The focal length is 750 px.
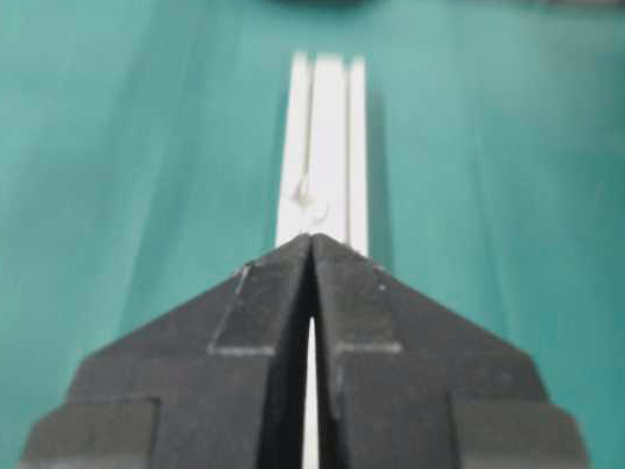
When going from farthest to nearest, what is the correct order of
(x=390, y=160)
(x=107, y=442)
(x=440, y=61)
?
(x=440, y=61) > (x=390, y=160) > (x=107, y=442)

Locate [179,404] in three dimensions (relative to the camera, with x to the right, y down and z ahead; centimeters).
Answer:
(-1.3, 1.7, 7.5)

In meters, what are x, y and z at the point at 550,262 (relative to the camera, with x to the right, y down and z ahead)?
(0.170, 0.020, 0.537)

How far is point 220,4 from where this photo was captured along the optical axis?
70.9cm

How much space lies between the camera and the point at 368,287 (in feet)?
0.36

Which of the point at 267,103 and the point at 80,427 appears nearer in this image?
the point at 80,427

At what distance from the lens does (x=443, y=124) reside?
62.9cm

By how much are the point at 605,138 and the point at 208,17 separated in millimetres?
369

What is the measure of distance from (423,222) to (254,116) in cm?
16.5

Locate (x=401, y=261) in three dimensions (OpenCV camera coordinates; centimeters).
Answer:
(6.1, 1.8, 52.0)

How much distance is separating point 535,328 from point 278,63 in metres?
0.32

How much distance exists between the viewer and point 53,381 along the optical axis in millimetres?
423

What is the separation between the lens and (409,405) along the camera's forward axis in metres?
0.08

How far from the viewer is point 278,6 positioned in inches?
28.36

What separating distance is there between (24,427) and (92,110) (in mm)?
270

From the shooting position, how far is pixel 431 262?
1.716ft

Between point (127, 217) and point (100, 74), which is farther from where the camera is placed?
point (100, 74)

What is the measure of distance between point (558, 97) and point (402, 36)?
0.509 ft

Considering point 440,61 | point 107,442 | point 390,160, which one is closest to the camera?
point 107,442

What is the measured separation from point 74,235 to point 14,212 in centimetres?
4.6

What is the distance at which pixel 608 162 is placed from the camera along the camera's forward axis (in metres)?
0.62

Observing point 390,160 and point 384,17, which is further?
point 384,17

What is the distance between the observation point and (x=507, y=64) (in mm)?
703
